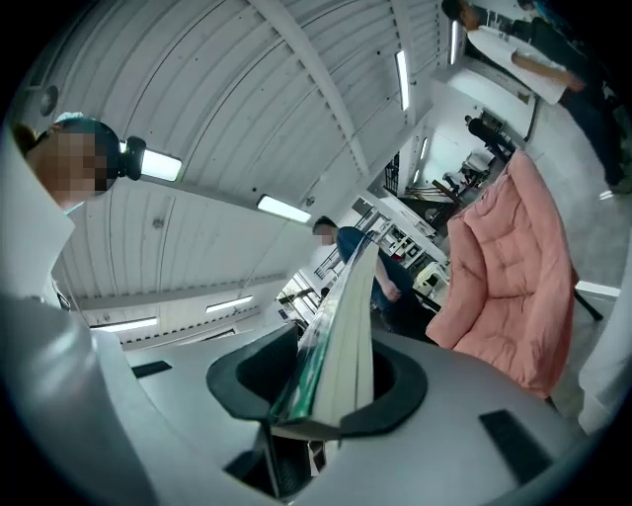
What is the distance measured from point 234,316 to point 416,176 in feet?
26.612

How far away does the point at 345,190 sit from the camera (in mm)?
3674

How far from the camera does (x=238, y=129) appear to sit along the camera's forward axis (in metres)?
1.252

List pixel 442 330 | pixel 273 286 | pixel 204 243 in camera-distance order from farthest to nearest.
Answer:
pixel 273 286
pixel 204 243
pixel 442 330

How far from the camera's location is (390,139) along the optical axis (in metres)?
3.182

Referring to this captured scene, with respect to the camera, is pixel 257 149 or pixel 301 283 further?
pixel 301 283

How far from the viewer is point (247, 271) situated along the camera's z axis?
3.272 meters

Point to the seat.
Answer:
(513, 278)

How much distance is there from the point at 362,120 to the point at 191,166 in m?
2.886

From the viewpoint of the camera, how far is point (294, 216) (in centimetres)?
251.1

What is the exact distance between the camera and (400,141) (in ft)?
10.448

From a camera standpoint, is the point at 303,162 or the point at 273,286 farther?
the point at 273,286

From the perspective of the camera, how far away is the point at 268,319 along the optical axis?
4.804m

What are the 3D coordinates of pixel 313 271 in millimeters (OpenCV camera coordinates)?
(-120, 640, 4686)

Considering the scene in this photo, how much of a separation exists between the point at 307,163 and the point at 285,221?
3.988 ft

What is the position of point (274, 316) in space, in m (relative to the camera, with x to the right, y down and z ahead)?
(-1.555, 2.360, 4.989)

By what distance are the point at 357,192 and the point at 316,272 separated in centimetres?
265.0

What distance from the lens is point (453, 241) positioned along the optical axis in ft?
2.312
